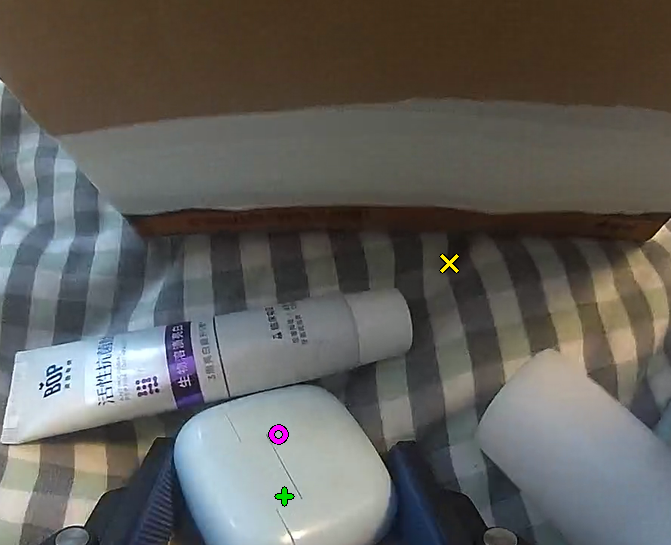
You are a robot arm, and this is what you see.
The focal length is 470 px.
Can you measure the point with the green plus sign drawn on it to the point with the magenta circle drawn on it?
1.6cm
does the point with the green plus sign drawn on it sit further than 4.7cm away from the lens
Yes
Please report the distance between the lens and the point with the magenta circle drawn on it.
10.0cm
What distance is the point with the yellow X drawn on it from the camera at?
13.9cm
